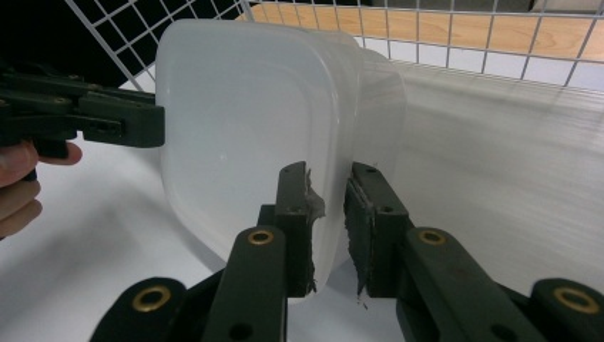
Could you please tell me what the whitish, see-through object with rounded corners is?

It looks like a plastic container.

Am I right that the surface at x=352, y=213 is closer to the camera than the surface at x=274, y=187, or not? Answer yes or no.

yes

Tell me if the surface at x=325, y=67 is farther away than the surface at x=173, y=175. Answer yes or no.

no

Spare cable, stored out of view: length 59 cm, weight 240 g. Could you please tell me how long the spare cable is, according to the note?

59 cm

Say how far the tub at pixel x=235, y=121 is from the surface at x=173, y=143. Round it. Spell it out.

five centimetres

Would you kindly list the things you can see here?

Dark gripper jaws, plastic container, wire mesh, fingers

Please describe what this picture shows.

Dark gripper jaws are at the edge of a translucent plastic container on a pale surface, with wire mesh behind it and a person's fingers at the left.

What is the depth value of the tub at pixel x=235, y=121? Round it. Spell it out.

fourteen centimetres

